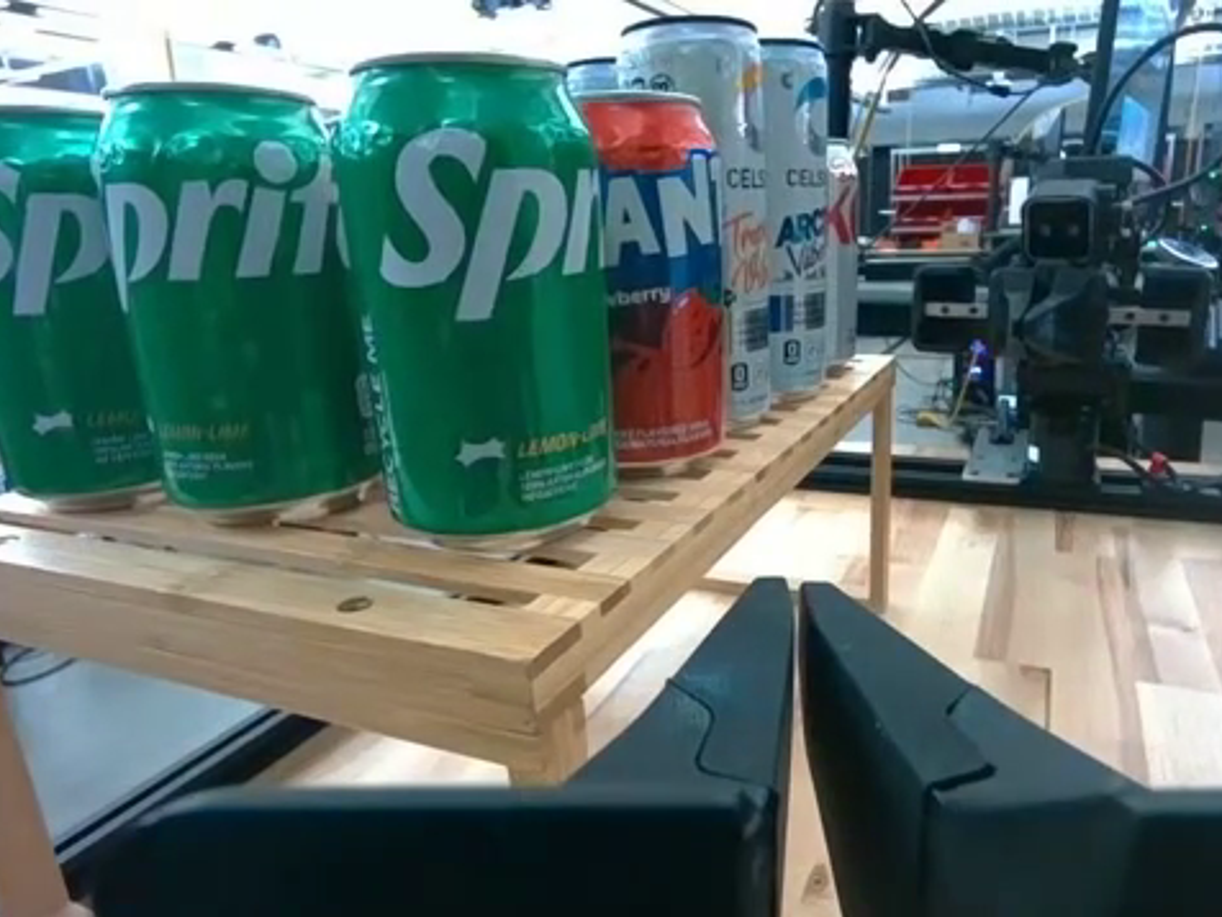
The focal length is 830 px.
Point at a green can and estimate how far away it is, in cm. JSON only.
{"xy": [6, 183], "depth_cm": 23.5}
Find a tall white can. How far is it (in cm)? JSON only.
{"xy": [794, 60], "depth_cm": 35.0}
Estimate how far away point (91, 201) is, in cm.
24.4
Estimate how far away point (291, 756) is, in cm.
42.2
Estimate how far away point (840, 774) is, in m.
0.082
